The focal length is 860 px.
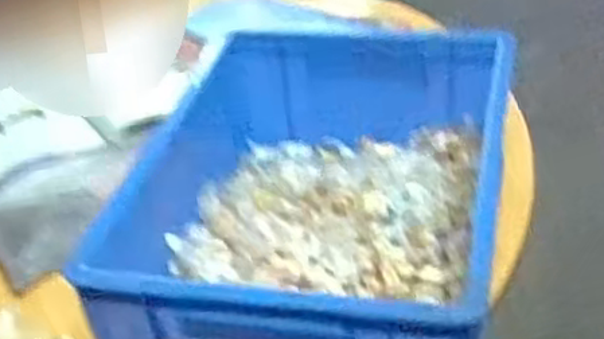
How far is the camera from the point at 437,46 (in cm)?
76.9

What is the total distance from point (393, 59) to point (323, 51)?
6.6 cm

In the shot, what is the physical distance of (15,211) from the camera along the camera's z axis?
789mm

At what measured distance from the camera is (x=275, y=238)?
2.254ft

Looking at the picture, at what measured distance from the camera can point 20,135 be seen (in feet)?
3.024

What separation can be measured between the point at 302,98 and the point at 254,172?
97 millimetres

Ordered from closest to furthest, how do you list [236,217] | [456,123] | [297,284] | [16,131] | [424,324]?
[424,324] → [297,284] → [236,217] → [456,123] → [16,131]

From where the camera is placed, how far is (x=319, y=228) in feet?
2.295

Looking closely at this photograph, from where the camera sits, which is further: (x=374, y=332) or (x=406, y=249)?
(x=406, y=249)

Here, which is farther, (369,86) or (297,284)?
(369,86)

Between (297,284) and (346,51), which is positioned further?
(346,51)

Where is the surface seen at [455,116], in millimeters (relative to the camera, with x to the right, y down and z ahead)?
(143, -49, 792)

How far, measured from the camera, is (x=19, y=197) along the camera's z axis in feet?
2.625

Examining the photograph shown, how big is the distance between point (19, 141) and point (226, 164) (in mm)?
244

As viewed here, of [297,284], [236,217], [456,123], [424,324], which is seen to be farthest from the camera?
[456,123]

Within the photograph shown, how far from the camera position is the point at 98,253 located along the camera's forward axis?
0.629 meters

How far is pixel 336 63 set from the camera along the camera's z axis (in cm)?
80.4

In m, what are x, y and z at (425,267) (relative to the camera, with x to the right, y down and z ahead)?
(0.096, 0.075, 0.660)

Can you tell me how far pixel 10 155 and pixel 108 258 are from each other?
31.5cm

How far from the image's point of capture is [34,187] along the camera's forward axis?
80.8 cm

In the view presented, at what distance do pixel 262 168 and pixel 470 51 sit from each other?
212 mm

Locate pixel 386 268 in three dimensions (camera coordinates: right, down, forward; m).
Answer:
(0.066, 0.077, 0.667)

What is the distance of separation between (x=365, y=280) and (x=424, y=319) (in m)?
0.169
